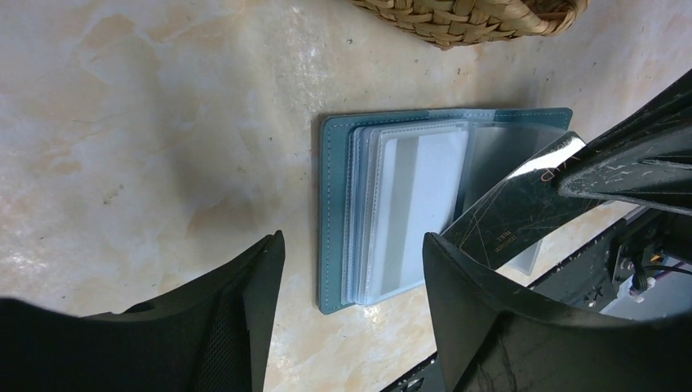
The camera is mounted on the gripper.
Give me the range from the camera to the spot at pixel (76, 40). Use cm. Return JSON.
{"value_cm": 10.3}
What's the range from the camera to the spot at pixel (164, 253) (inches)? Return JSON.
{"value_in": 5.5}
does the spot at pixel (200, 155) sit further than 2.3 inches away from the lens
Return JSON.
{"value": true}
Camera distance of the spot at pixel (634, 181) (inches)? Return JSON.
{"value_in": 6.5}
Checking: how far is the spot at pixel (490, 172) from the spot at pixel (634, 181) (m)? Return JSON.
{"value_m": 0.066}
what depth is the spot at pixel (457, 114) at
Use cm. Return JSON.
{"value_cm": 18.2}
